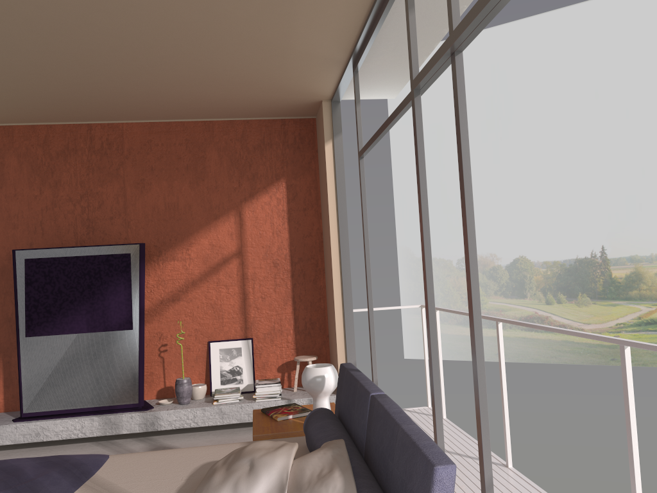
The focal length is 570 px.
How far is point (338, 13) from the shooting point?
12.3ft

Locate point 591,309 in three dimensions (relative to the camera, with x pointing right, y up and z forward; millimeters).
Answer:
(9163, -2176, 19796)

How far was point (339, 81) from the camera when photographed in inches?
201

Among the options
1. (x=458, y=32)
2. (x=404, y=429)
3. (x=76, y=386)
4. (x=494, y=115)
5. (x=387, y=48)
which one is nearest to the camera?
(x=404, y=429)

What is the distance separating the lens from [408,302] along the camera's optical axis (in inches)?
924

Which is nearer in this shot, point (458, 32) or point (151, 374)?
point (458, 32)

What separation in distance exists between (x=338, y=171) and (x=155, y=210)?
1.96 m

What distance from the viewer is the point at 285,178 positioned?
6115 millimetres

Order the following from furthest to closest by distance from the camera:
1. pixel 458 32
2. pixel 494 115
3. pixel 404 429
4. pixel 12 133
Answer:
pixel 494 115, pixel 12 133, pixel 458 32, pixel 404 429

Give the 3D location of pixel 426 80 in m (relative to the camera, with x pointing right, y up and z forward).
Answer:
(0.48, 0.81, 2.78)

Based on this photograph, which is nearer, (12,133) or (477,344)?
(477,344)

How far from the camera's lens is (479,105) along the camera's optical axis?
21928 millimetres

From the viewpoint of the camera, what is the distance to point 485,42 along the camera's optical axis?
21.8 m

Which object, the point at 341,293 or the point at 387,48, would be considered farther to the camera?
the point at 341,293

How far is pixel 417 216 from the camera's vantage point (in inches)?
917

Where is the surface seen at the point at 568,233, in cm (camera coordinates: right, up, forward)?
(852, 44, 2023)

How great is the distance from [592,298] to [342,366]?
62.5ft

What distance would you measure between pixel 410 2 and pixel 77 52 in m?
2.55

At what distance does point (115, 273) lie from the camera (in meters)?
5.45

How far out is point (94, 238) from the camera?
583 cm

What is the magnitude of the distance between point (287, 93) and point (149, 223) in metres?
1.97

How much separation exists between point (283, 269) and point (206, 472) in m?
3.50

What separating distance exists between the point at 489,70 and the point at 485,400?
70.3ft
